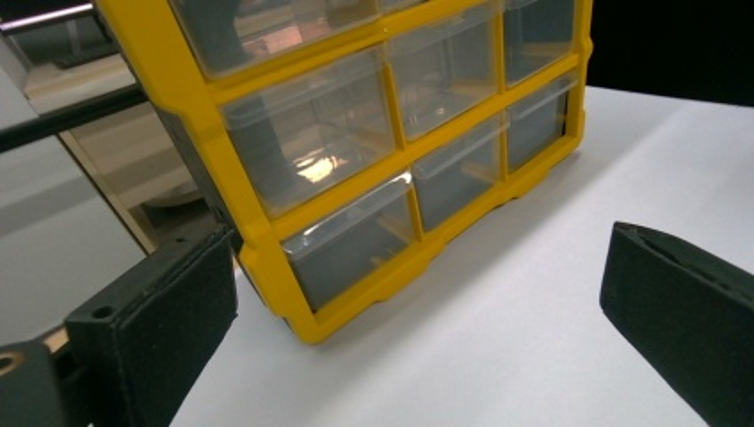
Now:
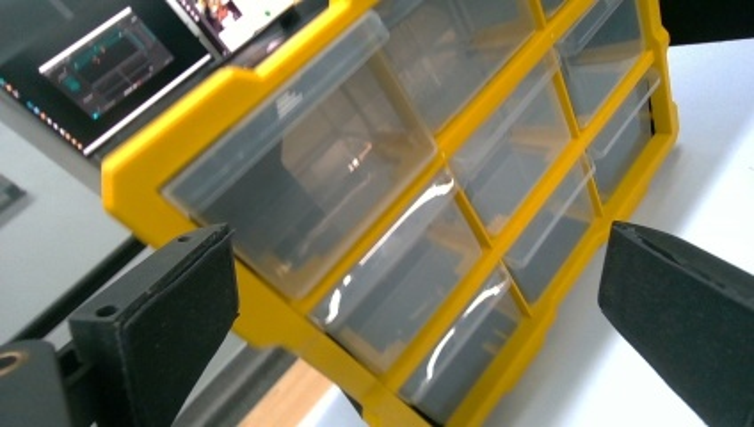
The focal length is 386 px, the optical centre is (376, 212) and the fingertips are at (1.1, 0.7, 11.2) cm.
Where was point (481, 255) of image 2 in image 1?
[393, 151]
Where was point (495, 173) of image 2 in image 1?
[424, 78]
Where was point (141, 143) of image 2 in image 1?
out of view
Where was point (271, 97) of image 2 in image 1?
out of view
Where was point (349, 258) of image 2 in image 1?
[277, 72]
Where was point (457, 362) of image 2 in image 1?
[345, 244]
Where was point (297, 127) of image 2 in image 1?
out of view
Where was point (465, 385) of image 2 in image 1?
[346, 281]
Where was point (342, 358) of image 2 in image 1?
[238, 171]
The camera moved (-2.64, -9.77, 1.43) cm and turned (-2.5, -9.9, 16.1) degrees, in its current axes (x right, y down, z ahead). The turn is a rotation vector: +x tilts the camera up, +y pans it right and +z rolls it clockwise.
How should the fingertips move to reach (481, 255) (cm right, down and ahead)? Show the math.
Same point in image 1: (393, 151)
Lens distortion: small
Corrected for the turn = (393, 151) rotated by (2.5, 9.9, -16.1) degrees = (440, 121)
Disparity in y = 121 − 255 = -134 px
Pixels from centre = 121 − 212 = -91 px
Depth = (focal length × move down − pixels from centre × move ahead) ÷ disparity = (386 × (-9.77) − (-91) × 1.43) ÷ (-134) = (-3771.22 − (-130.13)) ÷ (-134) = -3641.09 ÷ (-134) = 27.2 cm
Right of the camera = (x − centre x) × depth ÷ focal length = (481 − 376) × 27.2 ÷ 386 = 7.4 cm
Down from the camera = (y − centre y) × depth ÷ focal length = (255 − 212) × 27.2 ÷ 386 = 3.0 cm
From the fingertips = (right, down, depth) − fingertips = (7.4, 3.0, 27.2) − (1.1, 0.7, 11.2) = (6.3, 2.3, 16.0) cm
Between the fingers? no
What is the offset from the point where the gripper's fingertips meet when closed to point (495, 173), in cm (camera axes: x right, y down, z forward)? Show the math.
Same point in image 1: (424, 78)
Lens distortion: small
Corrected for the turn = (424, 78) rotated by (2.5, 9.9, -16.1) degrees = (450, 37)
Disparity in y = 37 − 173 = -136 px
Pixels from centre = 37 − 212 = -175 px
Depth = (focal length × move down − pixels from centre × move ahead) ÷ disparity = (386 × (-9.77) − (-175) × 1.43) ÷ (-136) = (-3771.22 − (-250.25)) ÷ (-136) = -3520.97 ÷ (-136) = 25.9 cm
Right of the camera = (x − centre x) × depth ÷ focal length = (495 − 376) × 25.9 ÷ 386 = 8.0 cm
Down from the camera = (y − centre y) × depth ÷ focal length = (173 − 212) × 25.9 ÷ 386 = -2.6 cm
From the fingertips = (right, down, depth) − fingertips = (8.0, -2.6, 25.9) − (1.1, 0.7, 11.2) = (6.9, -3.3, 14.7) cm
Between the fingers? no
